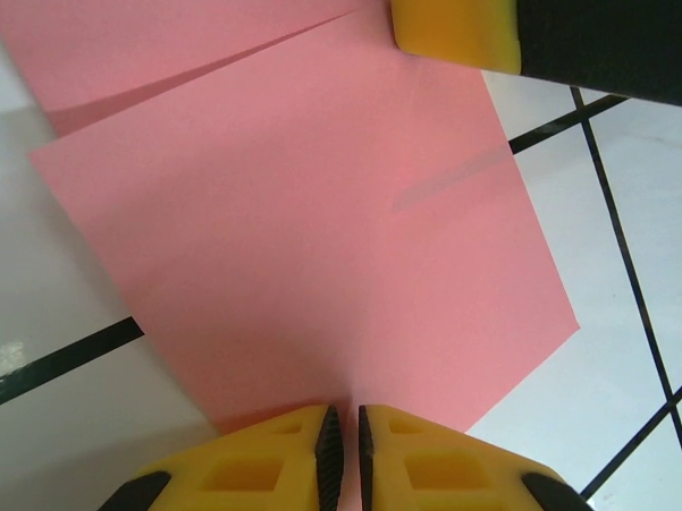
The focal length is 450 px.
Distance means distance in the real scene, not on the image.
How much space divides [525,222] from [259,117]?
0.076m

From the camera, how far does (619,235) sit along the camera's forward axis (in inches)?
5.47

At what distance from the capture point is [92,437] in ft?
0.246

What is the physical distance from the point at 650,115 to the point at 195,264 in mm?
152

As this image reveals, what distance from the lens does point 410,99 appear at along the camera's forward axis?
10.5 centimetres

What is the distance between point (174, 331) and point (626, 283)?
134 mm

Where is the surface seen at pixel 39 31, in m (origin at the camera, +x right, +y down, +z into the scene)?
(-0.050, -0.037, 0.074)

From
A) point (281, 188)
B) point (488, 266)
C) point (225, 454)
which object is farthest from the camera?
point (488, 266)

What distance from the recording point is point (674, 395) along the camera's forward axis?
0.490 feet

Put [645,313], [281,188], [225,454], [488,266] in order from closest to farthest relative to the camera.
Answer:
[225,454]
[281,188]
[488,266]
[645,313]

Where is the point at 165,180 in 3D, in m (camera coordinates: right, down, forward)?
(-0.032, -0.014, 0.081)

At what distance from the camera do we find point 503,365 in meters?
0.116

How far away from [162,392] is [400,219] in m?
0.061

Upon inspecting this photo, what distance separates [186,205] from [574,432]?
4.77 inches

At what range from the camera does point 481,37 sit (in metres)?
0.075

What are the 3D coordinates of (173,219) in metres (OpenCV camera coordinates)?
(-0.031, -0.007, 0.082)

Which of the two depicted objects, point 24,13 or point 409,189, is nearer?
point 24,13

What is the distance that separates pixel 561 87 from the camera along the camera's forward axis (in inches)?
5.08

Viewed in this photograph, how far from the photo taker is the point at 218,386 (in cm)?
8.4

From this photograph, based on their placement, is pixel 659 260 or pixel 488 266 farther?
pixel 659 260

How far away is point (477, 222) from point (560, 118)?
1.76 inches

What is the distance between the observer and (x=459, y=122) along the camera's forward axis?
0.366ft
